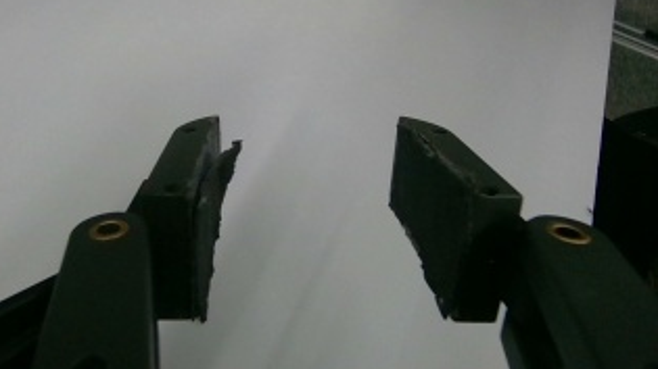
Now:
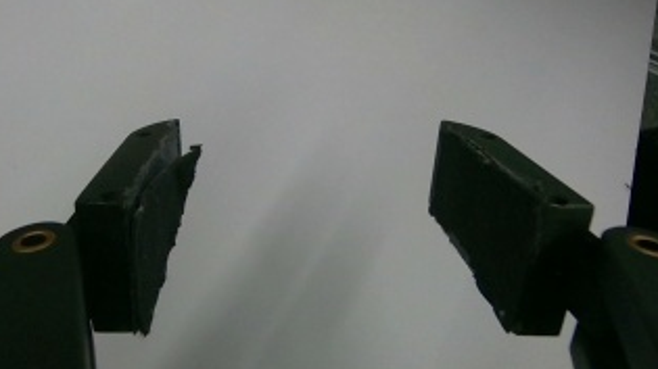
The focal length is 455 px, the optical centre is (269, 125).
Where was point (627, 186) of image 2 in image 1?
[594, 211]
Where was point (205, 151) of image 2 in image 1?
hidden
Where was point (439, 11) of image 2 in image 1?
[396, 23]
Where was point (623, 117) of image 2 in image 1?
[588, 133]
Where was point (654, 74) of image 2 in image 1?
[614, 42]
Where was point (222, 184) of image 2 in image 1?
hidden
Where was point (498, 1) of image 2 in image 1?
[457, 7]
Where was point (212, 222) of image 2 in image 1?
hidden
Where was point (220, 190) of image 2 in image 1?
hidden
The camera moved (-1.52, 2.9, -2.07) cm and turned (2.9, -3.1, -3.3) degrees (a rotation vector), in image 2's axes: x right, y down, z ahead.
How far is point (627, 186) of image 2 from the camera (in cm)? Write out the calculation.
In image 1: (594, 211)
Lens distortion: small
With the camera's turn undone = (594, 211) rotated by (-2.9, 3.1, 3.3) degrees = (631, 260)
Parallax in y = 260 - 186 = 74 px
Pixels from centre = 260 - 125 = 135 px
Depth = (focal length × move down - pixels from centre × move ahead) / parallax = (455 × 2.9 - 135 × (-2.07)) / 74 = (1319.5 - (-279.45)) / 74 = 1598.95 / 74 = 21.6 cm
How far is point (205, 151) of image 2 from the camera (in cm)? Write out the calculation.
In image 1: hidden, so can't triangulate
Estimated depth ≈ 20.6 cm
